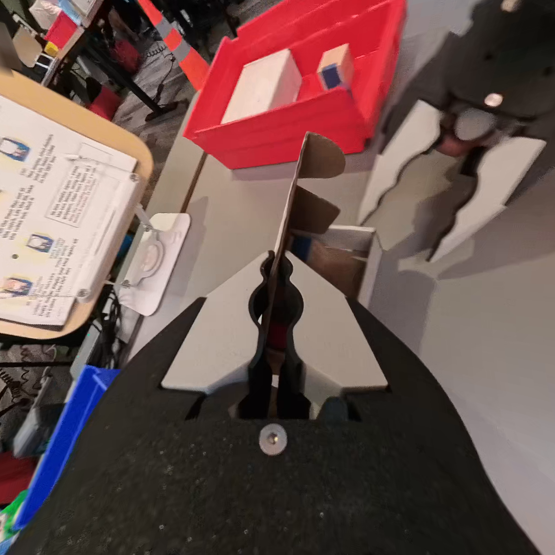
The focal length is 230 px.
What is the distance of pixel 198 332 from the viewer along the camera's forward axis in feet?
0.263

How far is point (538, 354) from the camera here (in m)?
0.183

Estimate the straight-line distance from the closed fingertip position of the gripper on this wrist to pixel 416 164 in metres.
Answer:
0.239

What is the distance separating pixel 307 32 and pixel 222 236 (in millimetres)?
351

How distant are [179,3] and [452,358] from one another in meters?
3.094

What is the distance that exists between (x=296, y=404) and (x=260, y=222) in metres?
0.267

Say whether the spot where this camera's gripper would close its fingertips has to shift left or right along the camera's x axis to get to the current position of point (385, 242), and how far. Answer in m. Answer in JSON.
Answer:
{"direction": "right", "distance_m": 0.124}

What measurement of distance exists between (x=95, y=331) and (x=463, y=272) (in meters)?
0.654

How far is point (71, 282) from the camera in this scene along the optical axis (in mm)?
336

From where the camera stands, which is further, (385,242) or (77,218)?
(77,218)

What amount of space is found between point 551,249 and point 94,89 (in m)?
4.962

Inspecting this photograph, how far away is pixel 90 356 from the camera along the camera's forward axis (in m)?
0.491

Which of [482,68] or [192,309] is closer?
[192,309]

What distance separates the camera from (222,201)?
0.451 metres

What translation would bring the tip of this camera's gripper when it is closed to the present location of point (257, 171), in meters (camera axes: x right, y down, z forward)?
(-0.036, -0.178, 0.271)

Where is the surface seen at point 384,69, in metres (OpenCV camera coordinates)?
(0.129, -0.253, 0.283)

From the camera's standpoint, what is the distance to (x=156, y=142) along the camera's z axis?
92.86 inches

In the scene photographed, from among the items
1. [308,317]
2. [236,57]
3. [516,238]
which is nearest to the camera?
[308,317]

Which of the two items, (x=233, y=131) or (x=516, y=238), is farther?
(x=233, y=131)

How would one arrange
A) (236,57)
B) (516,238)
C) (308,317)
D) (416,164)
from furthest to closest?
(236,57) → (416,164) → (516,238) → (308,317)

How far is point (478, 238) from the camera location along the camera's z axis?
0.225m

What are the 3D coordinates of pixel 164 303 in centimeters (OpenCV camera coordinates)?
(-21.8, 4.9, 44.9)

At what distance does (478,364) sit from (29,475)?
268.9 centimetres

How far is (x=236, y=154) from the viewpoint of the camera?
40.1cm

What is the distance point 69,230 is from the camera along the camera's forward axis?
339 mm

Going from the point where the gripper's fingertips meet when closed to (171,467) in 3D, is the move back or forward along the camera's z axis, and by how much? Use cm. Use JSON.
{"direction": "back", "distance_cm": 10.7}

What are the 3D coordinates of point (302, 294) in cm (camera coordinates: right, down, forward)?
(1.0, 0.7, 9.9)
